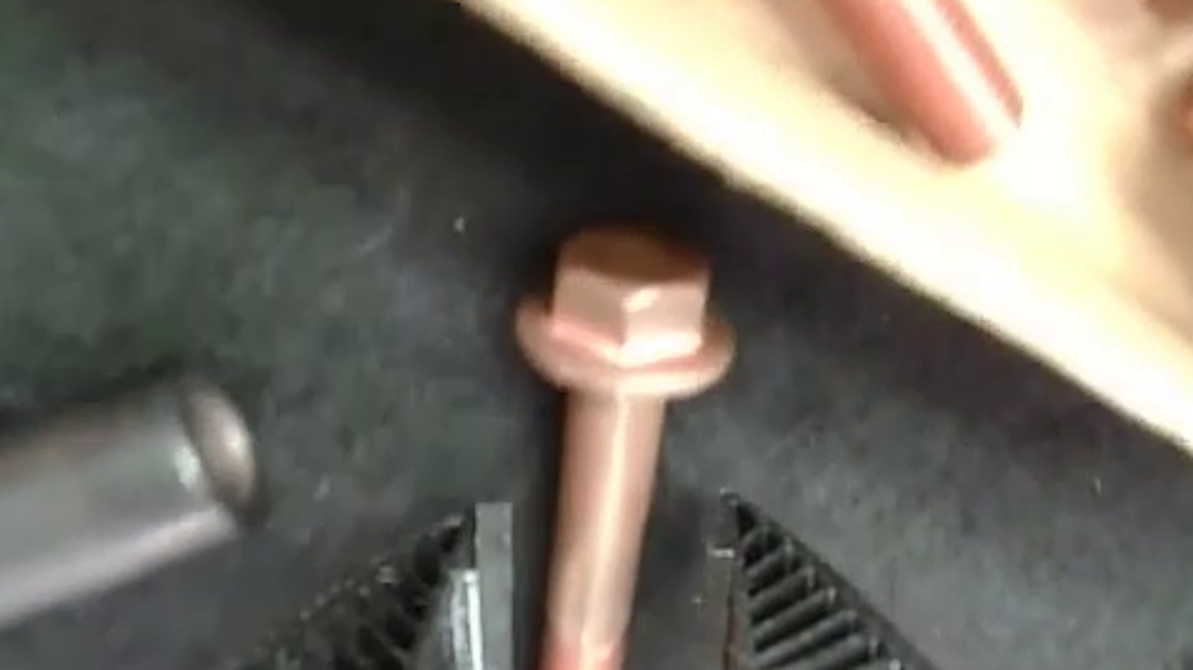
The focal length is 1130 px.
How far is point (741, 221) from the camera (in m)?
0.12
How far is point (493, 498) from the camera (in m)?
0.13
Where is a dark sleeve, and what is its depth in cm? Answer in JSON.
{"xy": [48, 516], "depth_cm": 11.8}
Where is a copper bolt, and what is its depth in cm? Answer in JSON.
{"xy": [621, 338], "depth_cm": 11.4}
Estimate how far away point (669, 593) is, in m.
0.14
